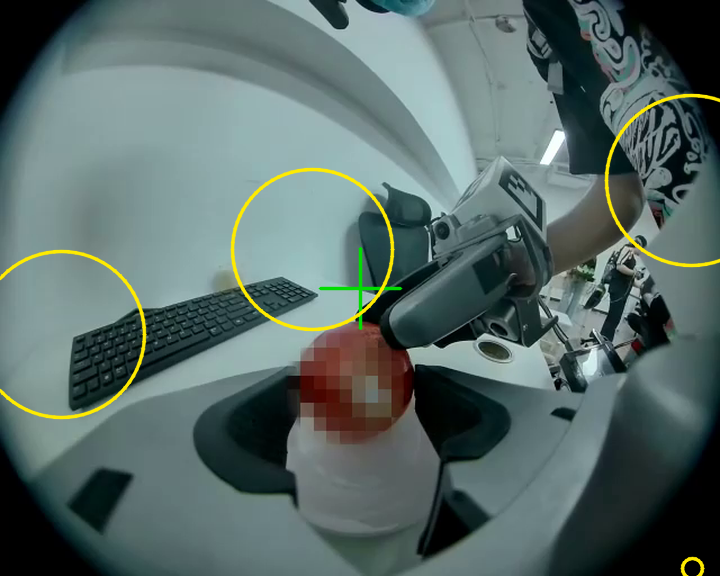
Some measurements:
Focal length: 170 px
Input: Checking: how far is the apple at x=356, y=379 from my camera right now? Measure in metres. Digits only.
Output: 0.073
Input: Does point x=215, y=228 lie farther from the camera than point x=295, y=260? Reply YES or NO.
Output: NO
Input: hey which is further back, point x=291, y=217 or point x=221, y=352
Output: point x=291, y=217
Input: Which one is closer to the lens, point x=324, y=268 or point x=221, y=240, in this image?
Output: point x=221, y=240
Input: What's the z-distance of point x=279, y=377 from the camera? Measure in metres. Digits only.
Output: 0.066
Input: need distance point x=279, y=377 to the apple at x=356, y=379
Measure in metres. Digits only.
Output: 0.035
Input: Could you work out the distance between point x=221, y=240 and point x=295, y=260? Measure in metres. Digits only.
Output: 0.215
